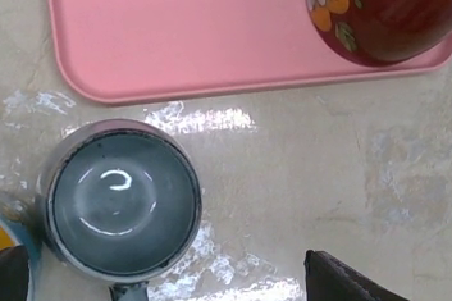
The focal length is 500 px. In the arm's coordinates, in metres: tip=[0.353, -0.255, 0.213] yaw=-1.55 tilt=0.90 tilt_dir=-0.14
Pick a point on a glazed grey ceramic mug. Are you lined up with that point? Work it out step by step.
Glazed grey ceramic mug: at (117, 186)
Going straight down, the gripper lands at: (119, 226)
Gap right in the image ~ -0.002 m
Gap up in the image ~ 0.027 m
Image right, in the arm's axes = (cos(yaw), sin(yaw)) = (cos(-1.55), sin(-1.55)) = (0.021, -1.000)
Image up, in the arm's axes = (-sin(yaw), cos(yaw)) = (1.000, 0.021)
Move = gap right * image right + gap up * image up = -0.002 * (0.021, -1.000) + 0.027 * (1.000, 0.021) = (0.027, 0.003) m
New position = tip + move = (0.353, -0.255) + (0.027, 0.003) = (0.380, -0.252) m
Distance to move = sqrt(0.027**2 + 0.003**2) = 0.027 m
Lined up (within 0.02 m)? 0.027 >= 0.02, so no
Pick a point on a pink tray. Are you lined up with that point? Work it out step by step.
Pink tray: at (211, 19)
Going straight down, the gripper lands at: (119, 226)
Gap right in the image ~ 0.063 m
Gap up in the image ~ 0.145 m
Image right, in the arm's axes = (cos(yaw), sin(yaw)) = (cos(-1.55), sin(-1.55)) = (0.021, -1.000)
Image up, in the arm's axes = (-sin(yaw), cos(yaw)) = (1.000, 0.021)
Move = gap right * image right + gap up * image up = 0.063 * (0.021, -1.000) + 0.145 * (1.000, 0.021) = (0.146, -0.060) m
New position = tip + move = (0.353, -0.255) + (0.146, -0.060) = (0.499, -0.315) m
Distance to move = sqrt(0.146**2 + (-0.060)**2) = 0.158 m
Lined up (within 0.02 m)? 0.158 >= 0.02, so no
